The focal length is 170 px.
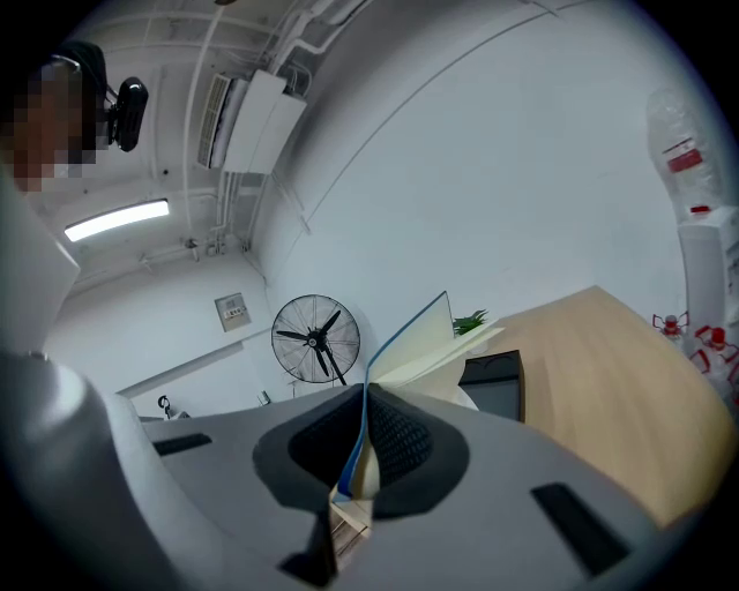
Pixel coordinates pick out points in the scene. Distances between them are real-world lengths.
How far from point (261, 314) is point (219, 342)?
791mm

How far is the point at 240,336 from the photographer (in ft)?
7.655

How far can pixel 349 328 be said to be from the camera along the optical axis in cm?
141.0

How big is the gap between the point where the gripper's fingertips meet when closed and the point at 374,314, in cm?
127.2

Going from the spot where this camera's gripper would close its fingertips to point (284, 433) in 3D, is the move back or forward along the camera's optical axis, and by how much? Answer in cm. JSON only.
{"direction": "back", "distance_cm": 5.4}

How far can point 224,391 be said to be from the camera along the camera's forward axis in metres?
1.959

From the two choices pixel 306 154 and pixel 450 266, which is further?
pixel 306 154

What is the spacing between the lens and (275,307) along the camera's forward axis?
2689 mm

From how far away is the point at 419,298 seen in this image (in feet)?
3.536

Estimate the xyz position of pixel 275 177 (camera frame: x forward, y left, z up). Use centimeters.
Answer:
(158.2, 103.0, 136.1)

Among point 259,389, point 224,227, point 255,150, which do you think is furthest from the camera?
point 259,389

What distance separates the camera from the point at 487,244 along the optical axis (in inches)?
28.95

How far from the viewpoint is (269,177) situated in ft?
5.695

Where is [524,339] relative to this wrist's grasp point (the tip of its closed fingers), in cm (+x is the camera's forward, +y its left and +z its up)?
(39.1, -57.5, -9.5)

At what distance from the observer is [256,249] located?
8.842ft

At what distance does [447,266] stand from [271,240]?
229.9 cm

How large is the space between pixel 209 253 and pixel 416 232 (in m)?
3.210

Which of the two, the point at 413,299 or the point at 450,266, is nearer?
the point at 450,266

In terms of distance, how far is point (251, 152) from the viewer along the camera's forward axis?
3.713 feet

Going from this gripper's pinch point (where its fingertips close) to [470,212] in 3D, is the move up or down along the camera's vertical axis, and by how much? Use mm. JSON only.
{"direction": "up", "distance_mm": 480}

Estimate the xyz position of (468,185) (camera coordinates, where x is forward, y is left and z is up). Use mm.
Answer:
(701, -494, 561)

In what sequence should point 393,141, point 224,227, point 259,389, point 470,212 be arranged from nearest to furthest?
point 470,212, point 393,141, point 224,227, point 259,389

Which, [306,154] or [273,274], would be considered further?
[273,274]

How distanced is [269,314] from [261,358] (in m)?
0.738

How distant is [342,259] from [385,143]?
35.77 inches

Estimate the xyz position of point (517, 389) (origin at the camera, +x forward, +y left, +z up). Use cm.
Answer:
(28.1, -32.2, -19.5)

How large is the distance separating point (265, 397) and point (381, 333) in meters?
2.309
